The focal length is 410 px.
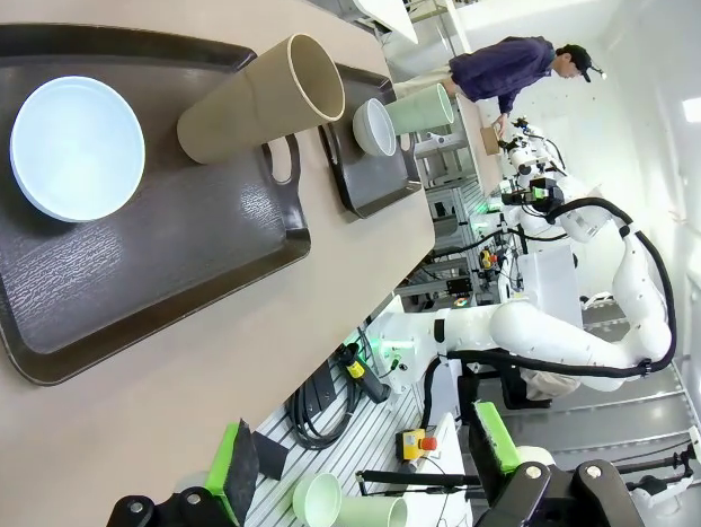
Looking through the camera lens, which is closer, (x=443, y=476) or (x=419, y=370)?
(x=443, y=476)

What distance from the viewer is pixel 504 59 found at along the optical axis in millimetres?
2035

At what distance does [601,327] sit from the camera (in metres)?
4.470

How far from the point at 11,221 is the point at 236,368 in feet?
0.890

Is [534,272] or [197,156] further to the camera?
[534,272]

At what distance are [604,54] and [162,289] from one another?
16.246 feet

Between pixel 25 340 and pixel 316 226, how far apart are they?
16.96 inches

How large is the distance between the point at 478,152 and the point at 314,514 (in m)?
2.124

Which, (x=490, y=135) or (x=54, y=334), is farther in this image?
(x=490, y=135)

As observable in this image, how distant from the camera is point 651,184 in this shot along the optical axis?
11.691 feet

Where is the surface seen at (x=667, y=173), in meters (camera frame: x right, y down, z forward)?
(3.250, -0.941, 3.218)

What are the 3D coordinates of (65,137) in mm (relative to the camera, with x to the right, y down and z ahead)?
(-214, -96, 245)

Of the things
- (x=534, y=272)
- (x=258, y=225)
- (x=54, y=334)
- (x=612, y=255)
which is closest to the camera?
(x=54, y=334)

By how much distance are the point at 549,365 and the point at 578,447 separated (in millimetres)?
2962

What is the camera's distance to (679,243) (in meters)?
3.217

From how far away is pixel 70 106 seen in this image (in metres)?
0.242

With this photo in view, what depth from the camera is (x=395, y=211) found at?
880 mm

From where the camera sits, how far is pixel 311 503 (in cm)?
61.7

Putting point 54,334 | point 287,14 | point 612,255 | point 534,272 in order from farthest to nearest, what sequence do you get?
point 612,255, point 534,272, point 287,14, point 54,334

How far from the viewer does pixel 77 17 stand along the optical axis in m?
0.280

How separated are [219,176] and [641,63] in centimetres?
457.1

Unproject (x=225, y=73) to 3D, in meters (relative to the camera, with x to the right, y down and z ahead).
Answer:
(-0.155, -0.238, 0.459)

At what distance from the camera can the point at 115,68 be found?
0.322 meters
